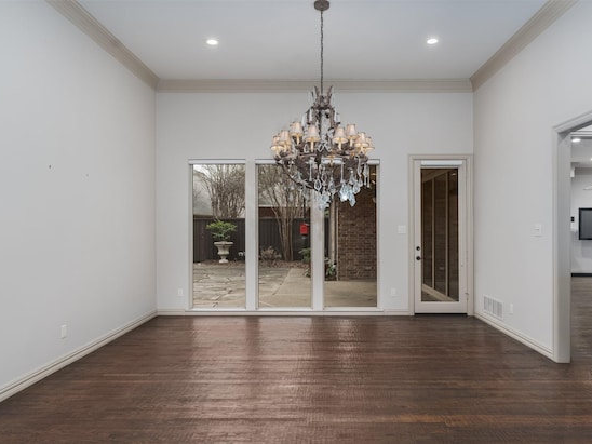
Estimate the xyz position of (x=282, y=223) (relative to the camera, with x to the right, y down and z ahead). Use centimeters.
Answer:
(-21, 2, 569)

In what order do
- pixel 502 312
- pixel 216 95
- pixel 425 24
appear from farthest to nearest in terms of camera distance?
pixel 216 95 → pixel 502 312 → pixel 425 24

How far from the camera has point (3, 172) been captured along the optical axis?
275 centimetres

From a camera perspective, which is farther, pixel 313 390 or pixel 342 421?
pixel 313 390

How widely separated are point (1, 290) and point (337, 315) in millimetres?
3871

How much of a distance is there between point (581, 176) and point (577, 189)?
360 mm

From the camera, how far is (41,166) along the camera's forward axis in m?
3.15

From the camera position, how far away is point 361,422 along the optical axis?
2434mm

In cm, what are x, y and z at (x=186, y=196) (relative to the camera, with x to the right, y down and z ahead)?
(-161, -38, 537)

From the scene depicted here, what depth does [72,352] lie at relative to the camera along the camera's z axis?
11.6 ft

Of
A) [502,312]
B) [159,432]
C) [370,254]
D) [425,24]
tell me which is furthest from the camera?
[370,254]

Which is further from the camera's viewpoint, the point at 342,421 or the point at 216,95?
the point at 216,95

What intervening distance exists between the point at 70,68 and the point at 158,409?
3.20 metres

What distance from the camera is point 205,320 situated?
510 centimetres

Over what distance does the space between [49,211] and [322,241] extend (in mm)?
3354

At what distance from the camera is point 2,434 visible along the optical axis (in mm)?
2332

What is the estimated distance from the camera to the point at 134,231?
4.72 m

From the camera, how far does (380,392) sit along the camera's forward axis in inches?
112

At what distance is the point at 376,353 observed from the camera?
3.72m

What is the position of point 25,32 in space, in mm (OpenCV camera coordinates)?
(-2210, -1545, 2985)

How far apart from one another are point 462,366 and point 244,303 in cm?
331

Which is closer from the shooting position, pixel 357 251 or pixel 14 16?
pixel 14 16

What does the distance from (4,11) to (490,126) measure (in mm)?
5206
